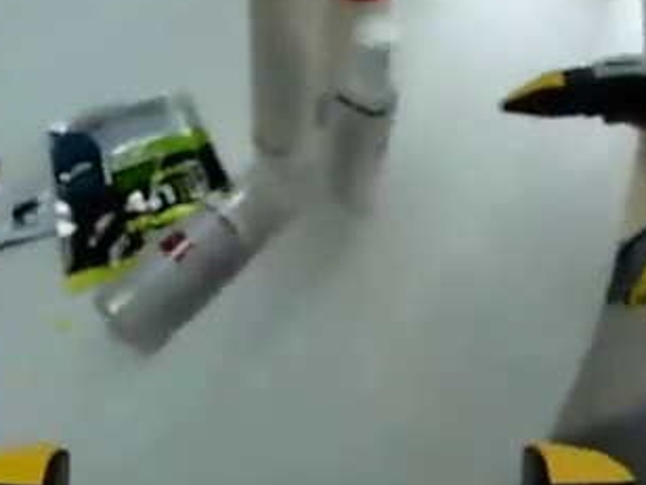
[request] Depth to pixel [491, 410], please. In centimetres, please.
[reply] 22.5 cm.
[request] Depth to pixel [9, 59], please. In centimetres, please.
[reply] 36.1 cm.
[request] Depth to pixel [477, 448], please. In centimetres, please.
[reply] 21.3 cm.
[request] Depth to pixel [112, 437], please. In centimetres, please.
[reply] 19.3 cm.
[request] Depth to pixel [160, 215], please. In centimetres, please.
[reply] 26.7 cm.
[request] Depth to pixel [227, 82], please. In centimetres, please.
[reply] 35.1 cm.
